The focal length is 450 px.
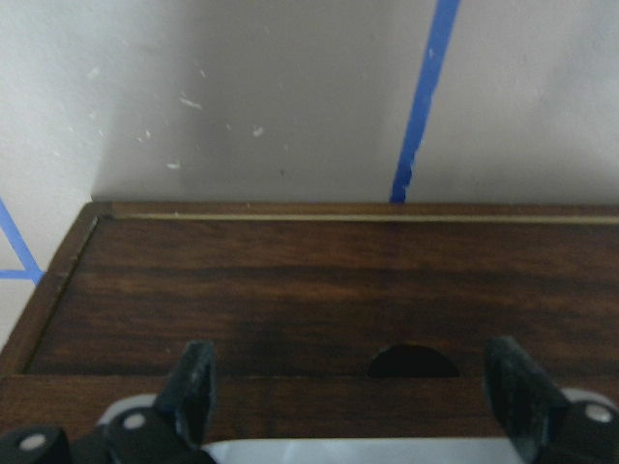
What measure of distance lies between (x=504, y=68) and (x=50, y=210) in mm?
257

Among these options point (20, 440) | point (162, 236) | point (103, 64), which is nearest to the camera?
point (20, 440)

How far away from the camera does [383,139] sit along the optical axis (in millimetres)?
234

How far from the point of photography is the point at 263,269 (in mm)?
226

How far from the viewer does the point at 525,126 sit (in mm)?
229

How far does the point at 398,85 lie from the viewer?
213 mm

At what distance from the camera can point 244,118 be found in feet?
0.737

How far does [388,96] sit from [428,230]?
0.077 meters

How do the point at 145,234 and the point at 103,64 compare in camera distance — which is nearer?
the point at 103,64

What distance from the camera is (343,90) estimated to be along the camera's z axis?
215mm

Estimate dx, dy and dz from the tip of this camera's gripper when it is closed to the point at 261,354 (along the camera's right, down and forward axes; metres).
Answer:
(-0.035, 0.014, 0.032)

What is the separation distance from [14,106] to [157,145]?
0.068 meters

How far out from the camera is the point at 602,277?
9.00 inches

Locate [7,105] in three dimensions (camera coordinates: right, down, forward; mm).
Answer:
(-151, -61, 218)

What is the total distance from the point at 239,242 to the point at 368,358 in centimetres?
9.2

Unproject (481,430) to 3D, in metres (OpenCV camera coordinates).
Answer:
(0.057, 0.069, 0.156)

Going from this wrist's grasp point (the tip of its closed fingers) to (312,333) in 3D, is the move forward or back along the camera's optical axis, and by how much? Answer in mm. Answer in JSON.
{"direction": "forward", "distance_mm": 41}

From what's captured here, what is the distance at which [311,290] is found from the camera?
21.7cm

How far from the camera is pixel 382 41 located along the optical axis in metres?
0.199

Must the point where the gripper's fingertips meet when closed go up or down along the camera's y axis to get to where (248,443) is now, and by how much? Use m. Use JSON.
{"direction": "down", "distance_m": 0.033}

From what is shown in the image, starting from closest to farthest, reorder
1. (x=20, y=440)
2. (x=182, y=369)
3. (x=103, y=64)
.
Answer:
(x=20, y=440), (x=182, y=369), (x=103, y=64)

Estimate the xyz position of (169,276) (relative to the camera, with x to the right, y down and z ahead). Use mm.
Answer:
(-72, 23, 221)

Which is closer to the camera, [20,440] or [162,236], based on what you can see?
[20,440]

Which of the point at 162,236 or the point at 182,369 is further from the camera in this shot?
the point at 162,236

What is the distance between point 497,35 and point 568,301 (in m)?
0.128

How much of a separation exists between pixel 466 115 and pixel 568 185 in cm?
8.1

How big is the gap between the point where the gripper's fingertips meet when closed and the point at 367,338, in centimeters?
4.1
